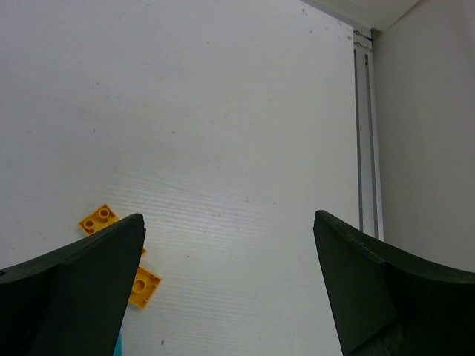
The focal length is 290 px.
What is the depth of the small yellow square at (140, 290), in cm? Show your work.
Actual size ≈ 3.2 cm
Endpoints: (134, 304), (150, 272)
Size in pixels = √((150 - 134)² + (304 - 272)²) = 36 px
Distance = focal length · actual size / size in pixels = 290 · 3.2 / 36 = 25.8 cm
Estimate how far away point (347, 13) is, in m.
0.565
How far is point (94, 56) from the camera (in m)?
0.344
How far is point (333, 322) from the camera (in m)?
0.360
